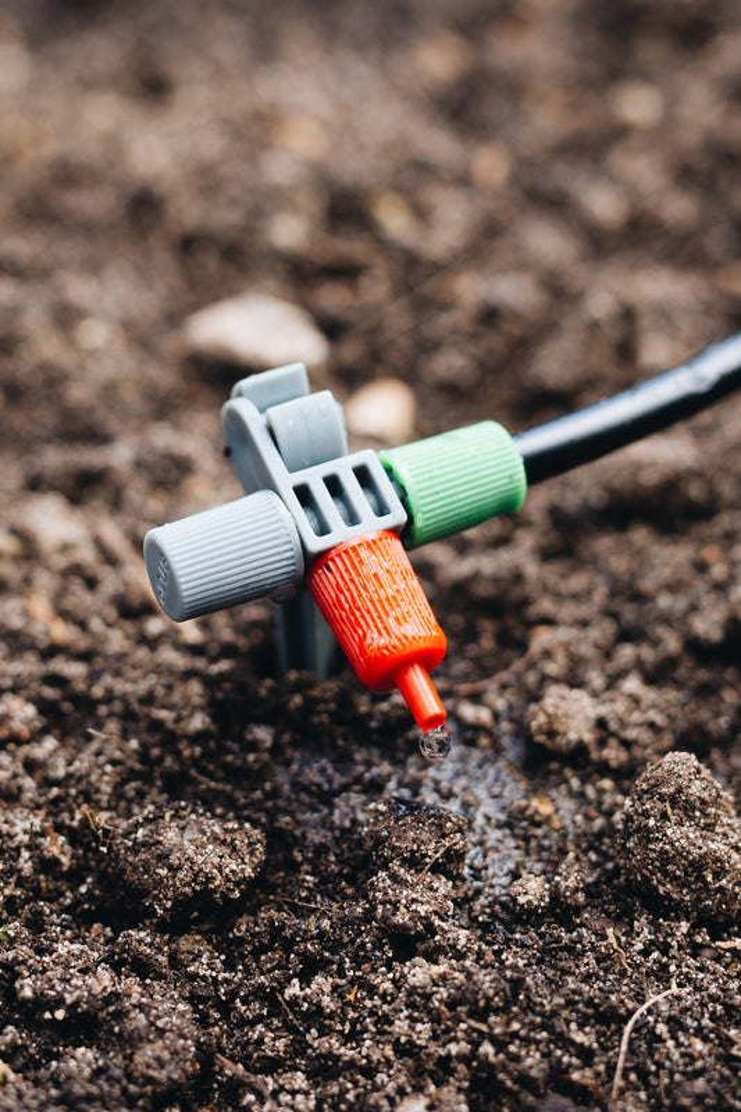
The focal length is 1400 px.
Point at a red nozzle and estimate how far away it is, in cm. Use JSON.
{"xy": [383, 619], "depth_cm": 16.2}
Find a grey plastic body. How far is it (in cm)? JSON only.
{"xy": [316, 485], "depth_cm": 16.7}
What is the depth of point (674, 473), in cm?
22.3
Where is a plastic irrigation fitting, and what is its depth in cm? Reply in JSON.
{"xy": [334, 530], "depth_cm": 16.4}
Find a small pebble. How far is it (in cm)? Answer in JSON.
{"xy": [255, 334], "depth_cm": 24.7}
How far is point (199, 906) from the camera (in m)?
0.176
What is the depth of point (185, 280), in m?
0.264
